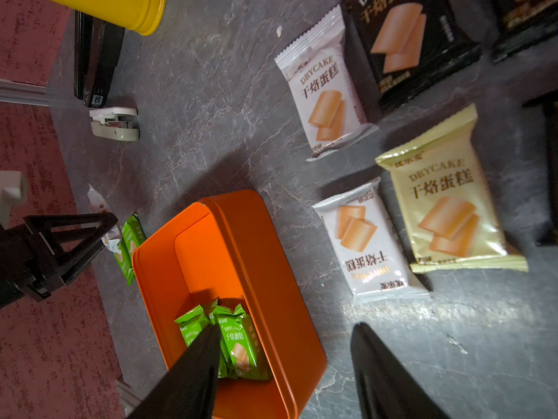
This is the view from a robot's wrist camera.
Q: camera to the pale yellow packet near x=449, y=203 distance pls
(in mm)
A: Estimated at 133 mm.
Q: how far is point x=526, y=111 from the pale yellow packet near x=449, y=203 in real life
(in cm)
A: They're about 5.6 cm apart.
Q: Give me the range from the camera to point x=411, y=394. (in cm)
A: Close to 6.2 cm.
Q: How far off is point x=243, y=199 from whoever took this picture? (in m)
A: The camera is 0.220 m from point x=243, y=199.
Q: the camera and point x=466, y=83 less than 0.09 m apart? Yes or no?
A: no
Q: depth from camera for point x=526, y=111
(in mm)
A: Close to 119 mm.
